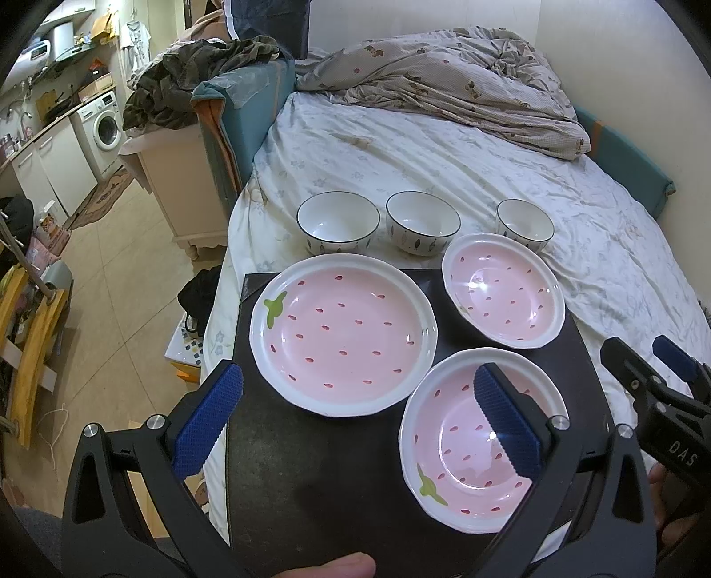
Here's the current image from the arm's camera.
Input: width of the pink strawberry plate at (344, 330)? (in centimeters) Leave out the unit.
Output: 19.1
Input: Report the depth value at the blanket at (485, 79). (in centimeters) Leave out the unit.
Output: 73.2
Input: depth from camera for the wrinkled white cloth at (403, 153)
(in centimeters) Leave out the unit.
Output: 57.6
